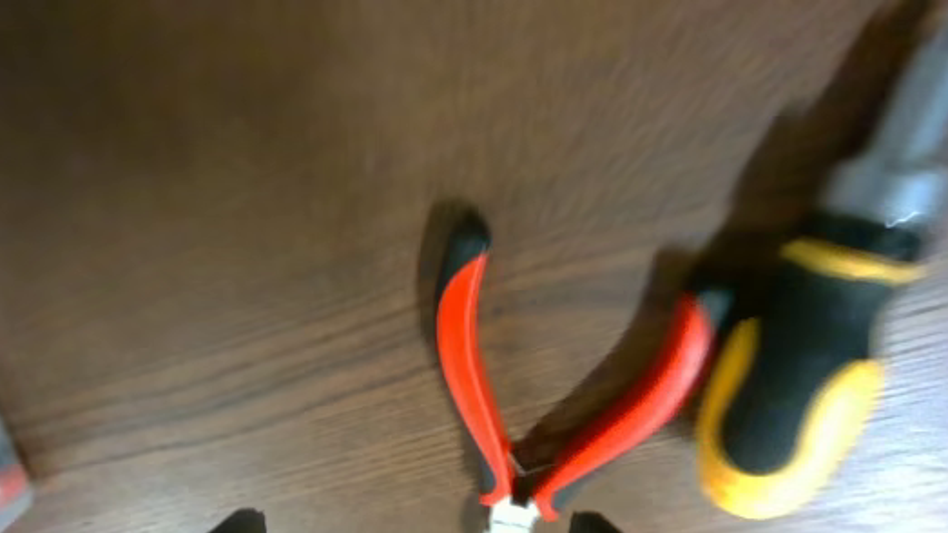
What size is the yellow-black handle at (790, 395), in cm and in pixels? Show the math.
Physical size ≈ 7.1 cm
Edges: (743, 515), (860, 222)
Apparent size = sqrt((860 - 743)^2 + (515 - 222)^2) = 315 px
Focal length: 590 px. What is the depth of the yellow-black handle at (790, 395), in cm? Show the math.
Depth = focal length * physical size / apparent size = 590 * 7.1 / 315 = 13.3 cm
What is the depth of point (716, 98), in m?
0.136
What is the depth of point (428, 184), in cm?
15.5
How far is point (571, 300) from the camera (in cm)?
15.8
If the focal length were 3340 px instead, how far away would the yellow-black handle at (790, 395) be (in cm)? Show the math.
Depth = focal length * physical size / apparent size = 3340 * 7.1 / 315 = 75.3 cm
